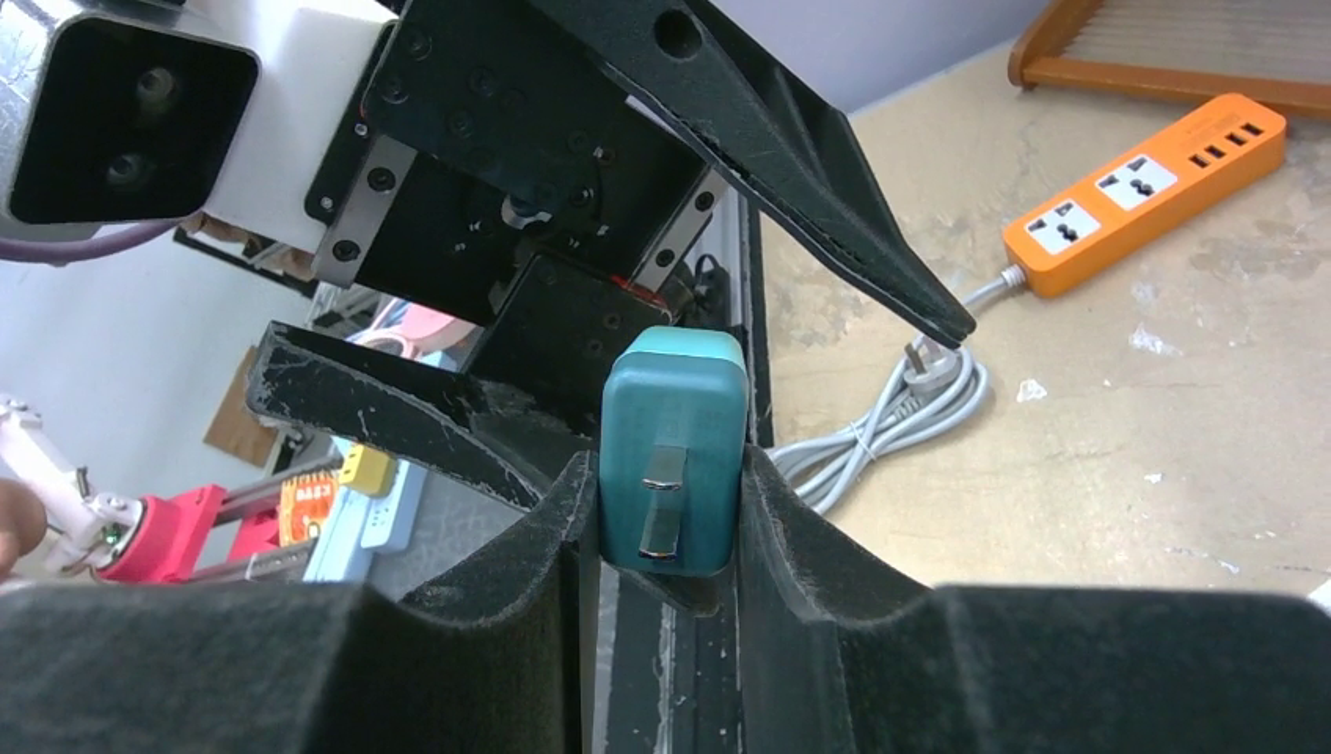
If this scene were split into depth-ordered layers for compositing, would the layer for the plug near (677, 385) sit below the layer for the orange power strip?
no
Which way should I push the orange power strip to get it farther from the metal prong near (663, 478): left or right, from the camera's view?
right
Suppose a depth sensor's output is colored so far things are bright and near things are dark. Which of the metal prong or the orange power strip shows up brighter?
the orange power strip
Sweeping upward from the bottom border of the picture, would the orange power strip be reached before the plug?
no
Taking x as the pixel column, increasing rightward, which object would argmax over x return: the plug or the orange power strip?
the orange power strip
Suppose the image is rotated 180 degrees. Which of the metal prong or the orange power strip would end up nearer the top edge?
the metal prong
